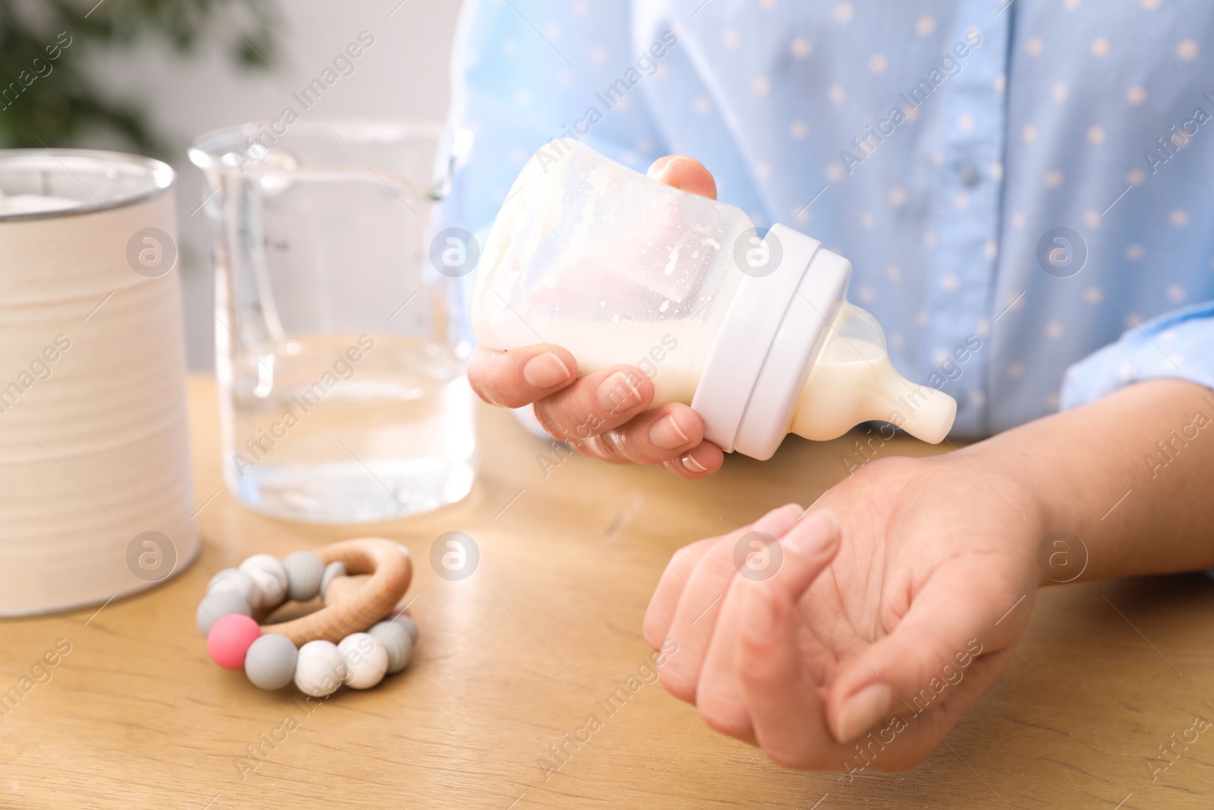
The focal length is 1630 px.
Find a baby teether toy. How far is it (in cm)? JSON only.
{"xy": [322, 634], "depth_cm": 47.9}
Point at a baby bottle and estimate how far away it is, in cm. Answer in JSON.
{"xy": [691, 306], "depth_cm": 44.6}
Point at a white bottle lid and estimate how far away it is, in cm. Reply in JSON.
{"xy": [768, 341], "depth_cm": 42.5}
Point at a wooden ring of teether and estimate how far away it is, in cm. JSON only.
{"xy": [361, 599], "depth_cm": 48.2}
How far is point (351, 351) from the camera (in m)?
0.604
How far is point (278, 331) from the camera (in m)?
0.596
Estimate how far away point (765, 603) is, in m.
0.374
